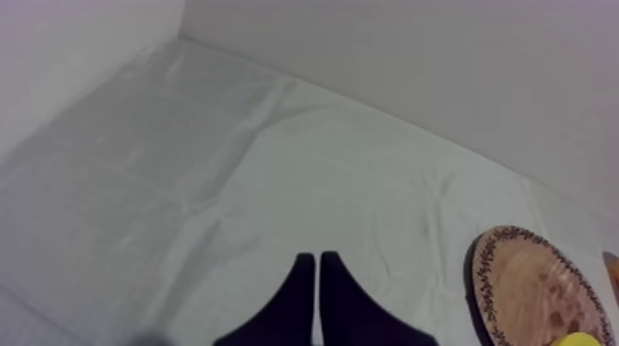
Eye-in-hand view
camera to pixel [281, 181] distance pls
Reply in plain English.
Close to 424 mm.
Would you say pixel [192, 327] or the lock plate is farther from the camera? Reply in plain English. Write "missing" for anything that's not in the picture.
missing
I want to know how far pixel [552, 281] is from the camera. Reply in plain English.
401 mm or so.
